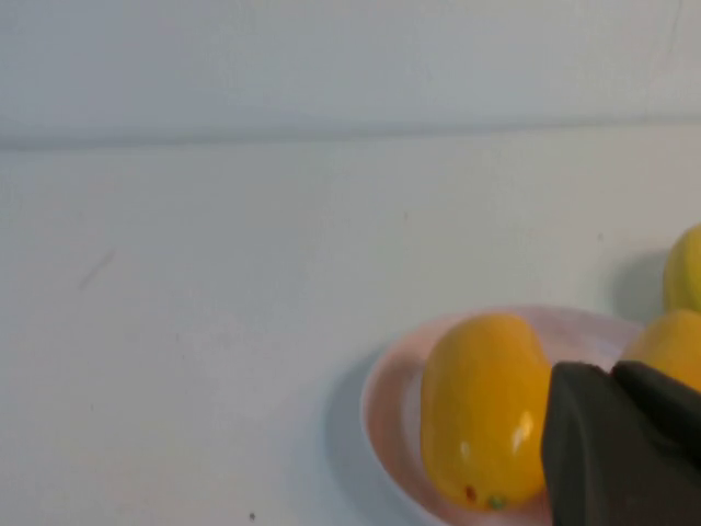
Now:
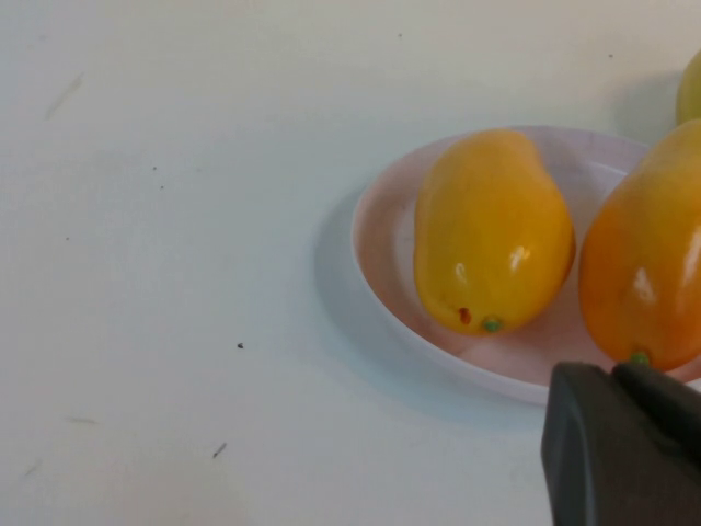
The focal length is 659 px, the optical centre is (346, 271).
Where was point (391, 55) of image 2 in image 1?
[398, 232]
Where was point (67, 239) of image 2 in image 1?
[92, 405]
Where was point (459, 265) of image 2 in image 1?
[464, 444]
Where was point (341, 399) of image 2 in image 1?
out of view
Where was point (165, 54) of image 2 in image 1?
[194, 228]
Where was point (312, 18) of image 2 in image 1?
[327, 197]
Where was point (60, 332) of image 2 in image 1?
[80, 500]
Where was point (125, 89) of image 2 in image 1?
[155, 260]
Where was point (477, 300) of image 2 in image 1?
[481, 478]
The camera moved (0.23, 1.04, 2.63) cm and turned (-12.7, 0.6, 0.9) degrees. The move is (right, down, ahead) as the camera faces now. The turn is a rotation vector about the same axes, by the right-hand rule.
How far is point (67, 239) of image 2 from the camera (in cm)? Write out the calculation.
Same point in image 1: (92, 405)
Lens distortion: small
Corrected for the turn = (92, 405) rotated by (12.7, -0.6, -0.9) degrees = (90, 261)
Parallax in x = 90 − 67 = 23 px
Pixels from centre = 90 − 346 = -256 px
Depth = (focal length × move right − pixels from centre × move ahead) / parallax = (659 × 0.23 − (-256) × 2.63) / 23 = (151.57 − (-673.28)) / 23 = 824.85 / 23 = 35.9 cm
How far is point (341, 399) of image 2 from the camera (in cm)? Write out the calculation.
Same point in image 1: out of view, so can't triangulate
Depth ≈ 26.4 cm
